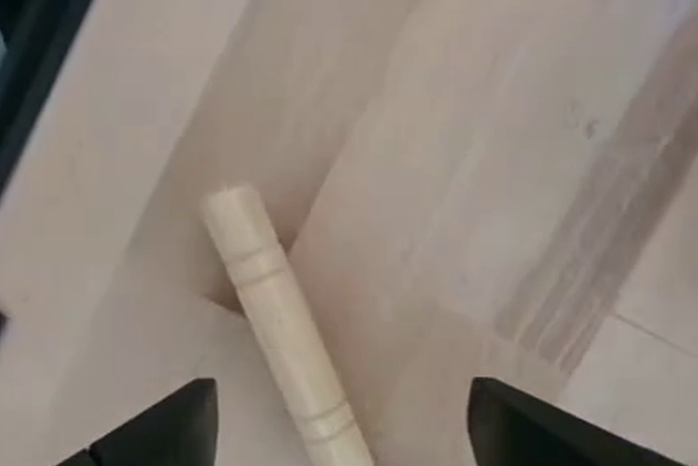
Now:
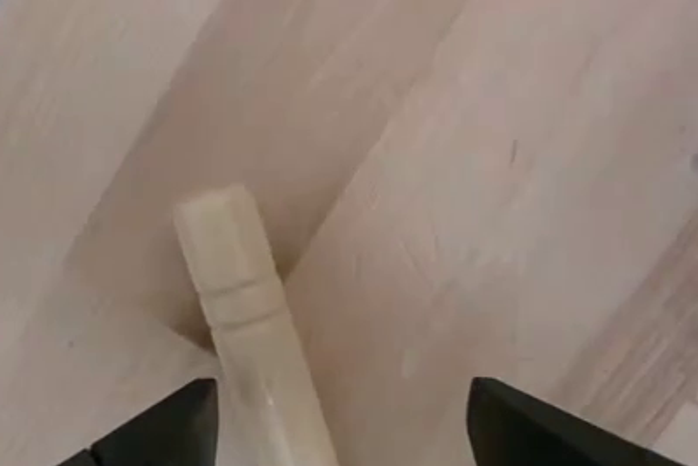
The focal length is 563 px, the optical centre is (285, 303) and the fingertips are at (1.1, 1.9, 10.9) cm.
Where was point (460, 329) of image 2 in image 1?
[424, 276]
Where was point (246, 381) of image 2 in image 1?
[264, 321]
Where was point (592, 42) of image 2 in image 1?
[498, 49]
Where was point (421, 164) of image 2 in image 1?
[382, 154]
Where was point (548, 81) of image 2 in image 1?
[469, 81]
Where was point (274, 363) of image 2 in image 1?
[284, 307]
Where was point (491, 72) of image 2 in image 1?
[426, 78]
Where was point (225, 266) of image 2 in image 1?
[241, 238]
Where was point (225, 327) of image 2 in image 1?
[246, 283]
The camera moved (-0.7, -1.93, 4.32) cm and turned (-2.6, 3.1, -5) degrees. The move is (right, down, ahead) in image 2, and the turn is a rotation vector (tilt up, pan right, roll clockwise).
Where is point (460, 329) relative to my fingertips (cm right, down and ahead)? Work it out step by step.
Same point in image 1: (424, 276)
Lens distortion: small
Without the rotation = (424, 276) rotated by (2.6, -3.1, 5) degrees = (395, 262)
Shift in y = 262 - 329 = -67 px
Pixels from centre = 262 - 303 = -41 px
Depth = (focal length * move down - pixels from centre * move ahead) / shift = (563 * (-1.93) - (-41) * 4.32) / (-67) = (-1086.59 - (-177.12)) / (-67) = -909.47 / (-67) = 13.6 cm
Right of the camera = (x - centre x) * depth / focal length = (460 - 285) * 13.6 / 563 = 4.2 cm
Down from the camera = (y - centre y) * depth / focal length = (329 - 303) * 13.6 / 563 = 0.6 cm
Offset = (right, down, depth) - fingertips = (4.2, 0.6, 13.6) - (1.1, 1.9, 10.9) = (3.1, -1.3, 2.7) cm
Is that point where the fingertips would close? no
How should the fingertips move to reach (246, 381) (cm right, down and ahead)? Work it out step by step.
Same point in image 1: (264, 321)
Lens distortion: small
Without the rotation = (264, 321) rotated by (2.6, -3.1, 5) degrees = (233, 292)
Shift in y = 292 - 381 = -89 px
Pixels from centre = 292 - 303 = -11 px
Depth = (focal length * move down - pixels from centre * move ahead) / shift = (563 * (-1.93) - (-11) * 4.32) / (-89) = (-1086.59 - (-47.52)) / (-89) = -1039.07 / (-89) = 11.7 cm
Right of the camera = (x - centre x) * depth / focal length = (246 - 285) * 11.7 / 563 = -0.8 cm
Down from the camera = (y - centre y) * depth / focal length = (381 - 303) * 11.7 / 563 = 1.6 cm
Offset = (right, down, depth) - fingertips = (-0.8, 1.6, 11.7) - (1.1, 1.9, 10.9) = (-1.9, -0.3, 0.8) cm
Is that point where the fingertips would close? maybe
